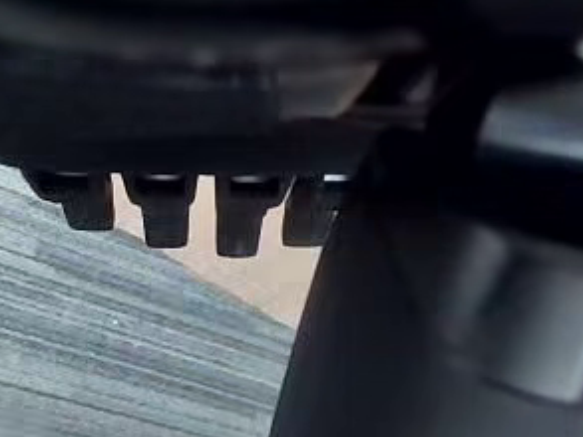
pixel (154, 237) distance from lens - 0.150 m
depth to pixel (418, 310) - 0.047 m
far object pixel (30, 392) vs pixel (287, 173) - pixel (30, 392)
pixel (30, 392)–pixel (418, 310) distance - 0.586 m
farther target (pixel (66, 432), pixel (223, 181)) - pixel (66, 432)
